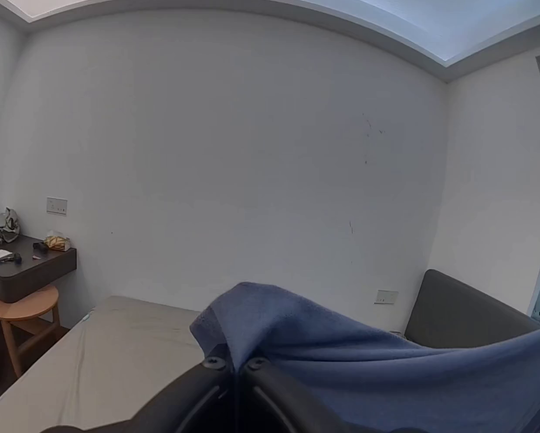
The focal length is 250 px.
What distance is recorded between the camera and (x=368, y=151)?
4.520 ft

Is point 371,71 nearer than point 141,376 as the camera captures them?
No

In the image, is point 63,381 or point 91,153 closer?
point 63,381

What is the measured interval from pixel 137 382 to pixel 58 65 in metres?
1.99

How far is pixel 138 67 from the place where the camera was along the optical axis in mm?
1173

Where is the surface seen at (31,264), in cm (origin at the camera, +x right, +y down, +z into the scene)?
(-117.4, 21.1, 81.8)

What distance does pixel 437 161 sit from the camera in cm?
144.4

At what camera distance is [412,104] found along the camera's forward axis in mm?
1391

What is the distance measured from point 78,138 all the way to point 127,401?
1438 mm

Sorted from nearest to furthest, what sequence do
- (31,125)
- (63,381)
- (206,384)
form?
(206,384) < (63,381) < (31,125)

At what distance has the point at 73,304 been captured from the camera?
4.022ft

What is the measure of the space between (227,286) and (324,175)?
82.8 cm

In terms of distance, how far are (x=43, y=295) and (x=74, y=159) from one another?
2.693 feet

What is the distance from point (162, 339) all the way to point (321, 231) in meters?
1.01

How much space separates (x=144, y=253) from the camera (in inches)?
49.94

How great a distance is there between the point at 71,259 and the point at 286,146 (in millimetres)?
1429

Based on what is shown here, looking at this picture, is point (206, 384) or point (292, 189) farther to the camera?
point (292, 189)

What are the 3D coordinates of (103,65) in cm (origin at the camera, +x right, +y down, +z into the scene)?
(-99.1, -98.8, 113.5)

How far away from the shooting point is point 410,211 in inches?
56.82

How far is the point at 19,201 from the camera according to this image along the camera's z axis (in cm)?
111.2

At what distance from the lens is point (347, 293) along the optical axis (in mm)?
1439

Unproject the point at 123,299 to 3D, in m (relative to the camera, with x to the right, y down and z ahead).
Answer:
(-0.853, 0.483, 1.227)

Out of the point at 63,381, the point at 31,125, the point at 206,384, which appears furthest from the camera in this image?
the point at 31,125
